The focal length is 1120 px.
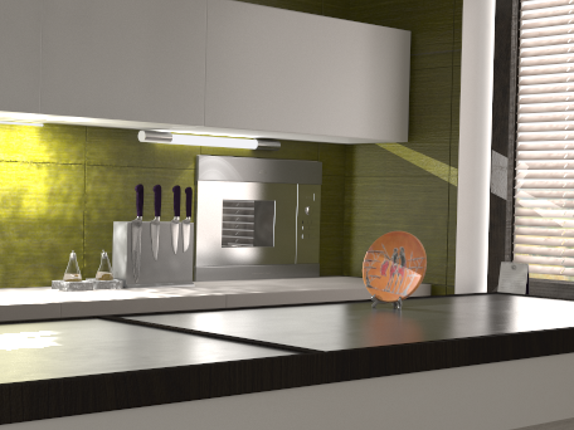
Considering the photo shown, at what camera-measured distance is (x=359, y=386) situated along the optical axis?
2.00 m

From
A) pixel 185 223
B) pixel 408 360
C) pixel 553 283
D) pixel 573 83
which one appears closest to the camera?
pixel 408 360

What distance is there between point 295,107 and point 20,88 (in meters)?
1.14

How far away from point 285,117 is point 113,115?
0.75 m

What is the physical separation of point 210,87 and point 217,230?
68cm

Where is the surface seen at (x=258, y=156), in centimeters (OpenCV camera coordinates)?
(-11, -23, 434)

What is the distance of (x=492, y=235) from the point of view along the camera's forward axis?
14.4ft

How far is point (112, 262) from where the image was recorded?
12.3 ft

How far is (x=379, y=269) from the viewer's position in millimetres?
2872

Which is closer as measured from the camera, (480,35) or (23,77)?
(23,77)

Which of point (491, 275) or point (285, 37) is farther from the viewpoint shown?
point (491, 275)

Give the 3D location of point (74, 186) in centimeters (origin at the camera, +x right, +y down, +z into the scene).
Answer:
(-72, -10, 372)

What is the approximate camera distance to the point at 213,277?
4164mm

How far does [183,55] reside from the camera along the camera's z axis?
3614 mm

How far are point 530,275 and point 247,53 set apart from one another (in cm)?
954

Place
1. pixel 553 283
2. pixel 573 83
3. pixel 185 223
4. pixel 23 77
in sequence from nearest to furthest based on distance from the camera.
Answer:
pixel 23 77, pixel 185 223, pixel 553 283, pixel 573 83

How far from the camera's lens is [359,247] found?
4.63 m

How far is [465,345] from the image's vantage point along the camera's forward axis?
7.24ft

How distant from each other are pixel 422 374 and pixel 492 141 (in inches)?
94.2

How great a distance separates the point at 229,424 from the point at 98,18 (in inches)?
75.2

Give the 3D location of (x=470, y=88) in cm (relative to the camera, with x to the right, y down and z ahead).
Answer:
(68, -48, 434)

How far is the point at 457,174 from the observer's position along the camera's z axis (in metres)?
4.30

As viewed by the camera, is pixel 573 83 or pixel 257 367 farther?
pixel 573 83
